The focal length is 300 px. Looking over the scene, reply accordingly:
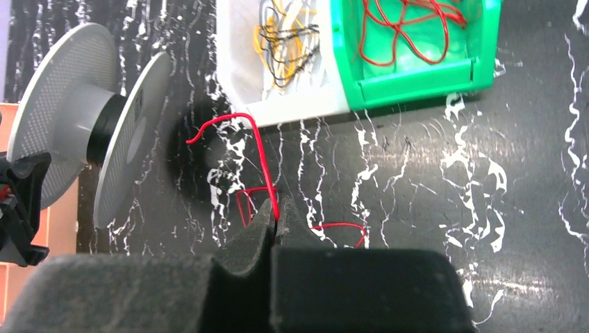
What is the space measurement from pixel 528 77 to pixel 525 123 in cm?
4.1

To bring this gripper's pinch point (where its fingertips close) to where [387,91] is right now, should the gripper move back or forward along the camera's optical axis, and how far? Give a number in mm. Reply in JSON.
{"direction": "forward", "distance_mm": 121}

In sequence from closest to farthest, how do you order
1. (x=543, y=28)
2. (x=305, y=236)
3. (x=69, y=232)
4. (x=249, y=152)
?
(x=305, y=236) < (x=543, y=28) < (x=249, y=152) < (x=69, y=232)

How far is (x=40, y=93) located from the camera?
0.24 meters

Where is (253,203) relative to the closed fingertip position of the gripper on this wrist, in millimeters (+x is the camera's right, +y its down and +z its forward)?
(-43, 23, 215)

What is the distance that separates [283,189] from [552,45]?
28.3 cm

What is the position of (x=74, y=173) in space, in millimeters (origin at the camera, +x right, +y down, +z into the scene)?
(-243, 5, 329)

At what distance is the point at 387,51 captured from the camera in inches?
12.05

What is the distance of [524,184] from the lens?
0.26 m

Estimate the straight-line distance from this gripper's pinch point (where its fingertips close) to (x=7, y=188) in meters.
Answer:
0.17

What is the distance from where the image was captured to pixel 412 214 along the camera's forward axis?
0.29 m

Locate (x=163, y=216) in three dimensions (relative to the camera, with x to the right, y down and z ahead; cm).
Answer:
(-18.5, 6.6, 42.3)

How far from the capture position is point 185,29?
1.433 ft

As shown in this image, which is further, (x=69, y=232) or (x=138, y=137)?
(x=69, y=232)

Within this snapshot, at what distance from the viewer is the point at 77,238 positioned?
1.636 ft

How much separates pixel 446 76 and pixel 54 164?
369mm

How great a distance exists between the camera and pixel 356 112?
321mm

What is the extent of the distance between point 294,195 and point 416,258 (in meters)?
0.31

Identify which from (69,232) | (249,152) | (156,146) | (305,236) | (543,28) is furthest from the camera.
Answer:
(69,232)

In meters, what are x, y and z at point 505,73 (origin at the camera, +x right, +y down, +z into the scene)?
(0.189, -0.086, 0.268)

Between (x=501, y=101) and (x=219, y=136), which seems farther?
(x=219, y=136)

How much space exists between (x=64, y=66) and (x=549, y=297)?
44.6 cm

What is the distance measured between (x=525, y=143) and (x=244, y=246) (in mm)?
278

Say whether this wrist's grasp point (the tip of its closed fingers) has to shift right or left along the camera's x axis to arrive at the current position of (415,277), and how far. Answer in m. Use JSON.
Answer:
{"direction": "right", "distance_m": 0.021}

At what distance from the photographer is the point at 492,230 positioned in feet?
0.86

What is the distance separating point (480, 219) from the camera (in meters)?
0.27

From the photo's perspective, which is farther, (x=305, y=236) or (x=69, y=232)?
(x=69, y=232)
